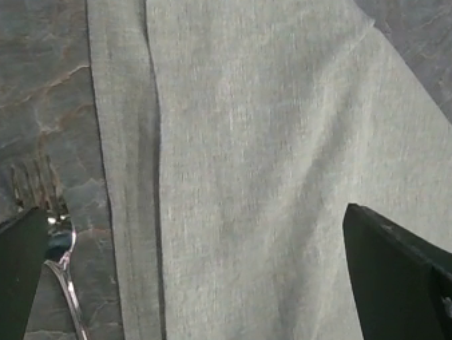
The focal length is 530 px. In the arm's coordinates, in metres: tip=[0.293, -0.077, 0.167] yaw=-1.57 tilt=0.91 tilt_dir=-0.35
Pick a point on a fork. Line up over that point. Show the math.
Fork: pixel (35, 185)
Where the gripper would land: (83, 174)
Gap right in the image ≈ -0.026 m
Gap up in the image ≈ -0.004 m
Image right, in the arm's axes = (cos(yaw), sin(yaw)) = (cos(-1.57), sin(-1.57)) = (0.001, -1.000)
Image up, in the arm's axes = (-sin(yaw), cos(yaw)) = (1.000, 0.001)
Move = gap right · image right + gap up · image up = -0.026 · (0.001, -1.000) + (-0.004) · (1.000, 0.001) = (-0.004, 0.026) m
New position = tip + move = (0.293, -0.077) + (-0.004, 0.026) = (0.289, -0.051) m
Distance to move = √((-0.004)² + 0.026²) = 0.026 m
Lined up before the move (within 0.02 m)? 0.026 ≥ 0.02, so no
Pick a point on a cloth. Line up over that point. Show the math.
Cloth: pixel (258, 107)
Where the gripper would land: (83, 174)
Gap right in the image ≈ 0.112 m
Gap up in the image ≈ 0.039 m
Image right, in the arm's axes = (cos(yaw), sin(yaw)) = (cos(-1.57), sin(-1.57)) = (0.001, -1.000)
Image up, in the arm's axes = (-sin(yaw), cos(yaw)) = (1.000, 0.001)
Move = gap right · image right + gap up · image up = 0.112 · (0.001, -1.000) + 0.039 · (1.000, 0.001) = (0.039, -0.112) m
New position = tip + move = (0.293, -0.077) + (0.039, -0.112) = (0.332, -0.189) m
Distance to move = √(0.039² + (-0.112)²) = 0.119 m
Lined up before the move (within 0.02 m)? 0.119 ≥ 0.02, so no
